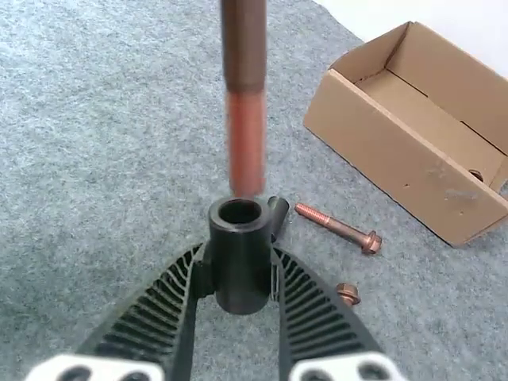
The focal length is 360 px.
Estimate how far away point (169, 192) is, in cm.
28.3
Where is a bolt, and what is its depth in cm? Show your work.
Position in the image: (346, 290)
Endpoints: (344, 283), (353, 305)
Span in pixels = √((353 - 344)² + (305 - 283)²) = 24 px
Physical span ≈ 1.8 cm
Depth = focal length · physical span / span in pixels = 360 · 1.8 / 24 = 27.0 cm
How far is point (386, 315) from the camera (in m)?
0.272
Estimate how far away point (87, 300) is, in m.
0.226
